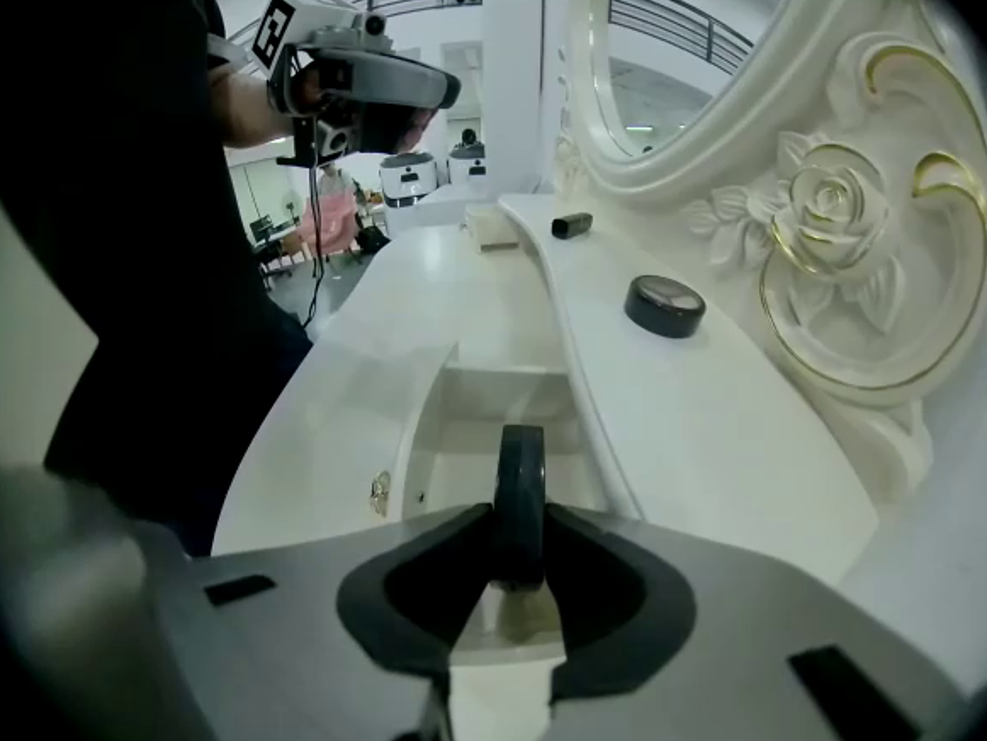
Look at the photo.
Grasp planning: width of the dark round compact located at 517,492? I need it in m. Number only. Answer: 0.023
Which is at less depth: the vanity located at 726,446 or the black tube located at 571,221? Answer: vanity
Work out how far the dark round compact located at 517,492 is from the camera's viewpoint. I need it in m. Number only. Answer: 0.109
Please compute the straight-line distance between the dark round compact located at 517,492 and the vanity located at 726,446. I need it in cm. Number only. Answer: 9.4
